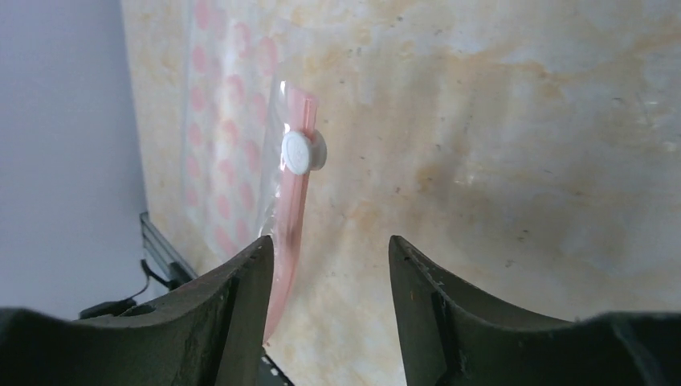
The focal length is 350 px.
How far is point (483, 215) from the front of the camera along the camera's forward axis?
14.1 centimetres

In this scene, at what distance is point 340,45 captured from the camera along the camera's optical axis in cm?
18.7

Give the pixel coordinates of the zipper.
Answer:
[291,217]

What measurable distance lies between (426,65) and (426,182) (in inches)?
2.01

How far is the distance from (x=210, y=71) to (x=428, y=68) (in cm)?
24.3

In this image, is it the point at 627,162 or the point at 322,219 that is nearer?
the point at 627,162

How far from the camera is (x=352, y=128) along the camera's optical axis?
191 millimetres

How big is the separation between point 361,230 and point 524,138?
101 millimetres

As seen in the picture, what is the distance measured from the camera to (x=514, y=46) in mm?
122

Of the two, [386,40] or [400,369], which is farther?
[400,369]

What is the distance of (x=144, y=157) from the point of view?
580mm

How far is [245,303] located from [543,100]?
0.385 ft

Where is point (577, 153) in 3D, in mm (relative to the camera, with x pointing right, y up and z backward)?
(78, 14, -113)

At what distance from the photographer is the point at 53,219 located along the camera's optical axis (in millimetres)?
593

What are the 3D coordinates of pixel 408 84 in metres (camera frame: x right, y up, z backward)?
(0.031, 0.051, -0.158)

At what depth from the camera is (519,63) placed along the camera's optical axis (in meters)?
0.121

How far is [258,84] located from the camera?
25.9 cm

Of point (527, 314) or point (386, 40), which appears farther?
point (386, 40)
